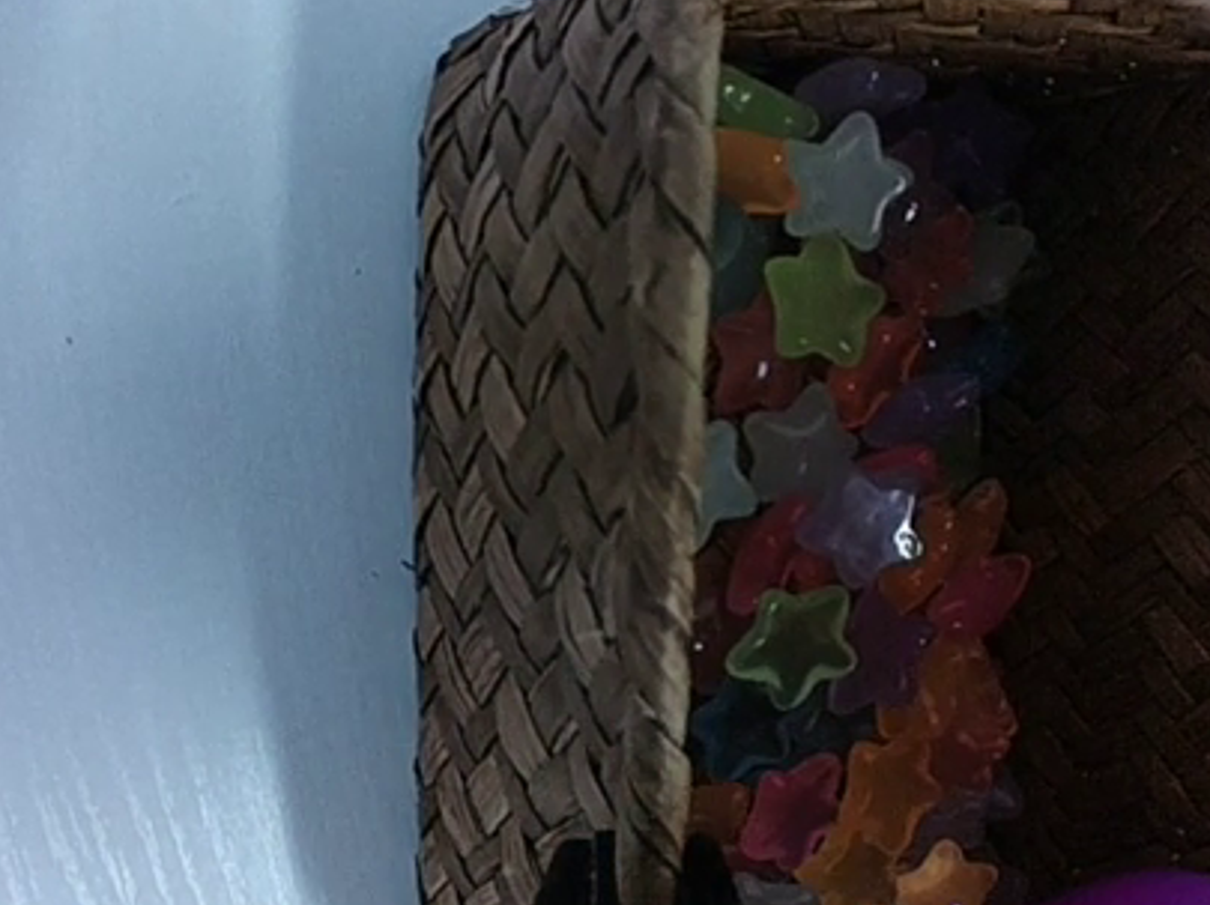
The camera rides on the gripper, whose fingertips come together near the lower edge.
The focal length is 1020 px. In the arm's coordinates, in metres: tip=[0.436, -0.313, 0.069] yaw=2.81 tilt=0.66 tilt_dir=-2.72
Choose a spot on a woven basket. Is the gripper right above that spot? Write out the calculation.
Woven basket: at (1196, 628)
Where the gripper would land: (490, 756)
Offset right in the picture ≈ 0.098 m
Offset up in the picture ≈ 0.010 m
Picture right, in the arm's axes = (cos(yaw), sin(yaw)) = (cos(2.81), sin(2.81)) = (-0.946, 0.326)
Picture up, in the arm's axes = (-sin(yaw), cos(yaw)) = (-0.326, -0.946)
Move = offset right × picture right + offset up × picture up = 0.098 × (-0.946, 0.326) + 0.010 × (-0.326, -0.946) = (-0.096, 0.022) m
New position = tip + move = (0.436, -0.313) + (-0.096, 0.022) = (0.340, -0.291) m
Length of the move = √((-0.096)² + 0.022²) = 0.098 m
Lined up (within 0.02 m)? 0.098 ≥ 0.02, so no
